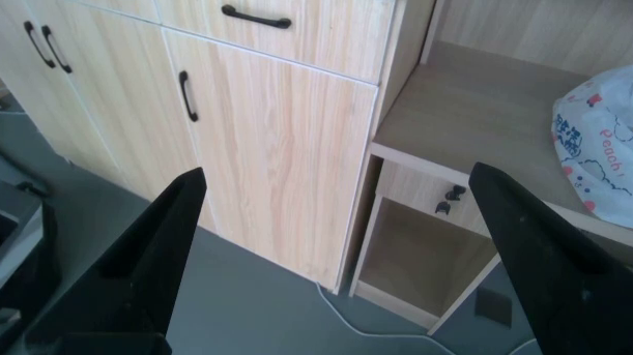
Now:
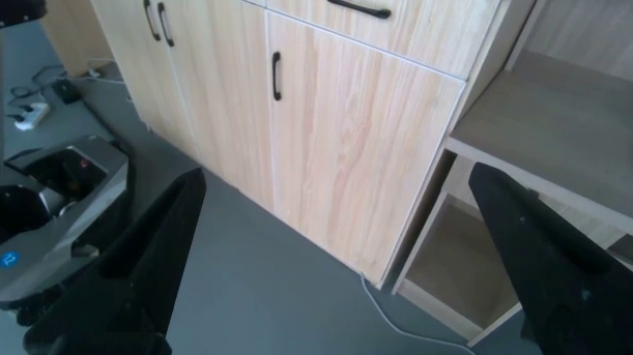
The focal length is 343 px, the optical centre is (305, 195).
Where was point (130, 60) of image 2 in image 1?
[27, 91]
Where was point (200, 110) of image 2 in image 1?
[117, 137]
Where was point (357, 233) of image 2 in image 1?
[304, 244]
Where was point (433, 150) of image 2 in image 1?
[360, 157]
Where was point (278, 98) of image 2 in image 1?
[195, 119]
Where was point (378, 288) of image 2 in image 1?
[335, 293]
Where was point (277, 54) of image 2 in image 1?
[183, 73]
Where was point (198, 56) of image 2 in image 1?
[101, 81]
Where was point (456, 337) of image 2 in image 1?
[416, 329]
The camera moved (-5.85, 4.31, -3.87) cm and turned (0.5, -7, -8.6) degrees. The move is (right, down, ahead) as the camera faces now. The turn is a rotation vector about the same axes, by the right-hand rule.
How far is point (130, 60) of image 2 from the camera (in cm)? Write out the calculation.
In image 1: (27, 91)
Lens distortion: small
Without the rotation = (27, 91) rotated by (-0.5, 7, 8.6) degrees = (107, 69)
Parallax in x = 107 - 130 = -23 px
Pixels from centre = 107 - 305 = -198 px
Depth = (focal length * move right - pixels from centre * move ahead) / parallax = (343 * (-5.85) - (-198) * (-3.87)) / (-23) = (-2006.55 - 766.26) / (-23) = -2772.81 / (-23) = 120.6 cm
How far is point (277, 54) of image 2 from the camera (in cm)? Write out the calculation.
In image 1: (183, 73)
Lens distortion: small
Without the rotation = (183, 73) rotated by (-0.5, 7, 8.6) degrees = (247, 67)
Parallax in x = 247 - 277 = -30 px
Pixels from centre = 247 - 305 = -58 px
Depth = (focal length * move right - pixels from centre * move ahead) / parallax = (343 * (-5.85) - (-58) * (-3.87)) / (-30) = (-2006.55 - 224.46) / (-30) = -2231.01 / (-30) = 74.4 cm
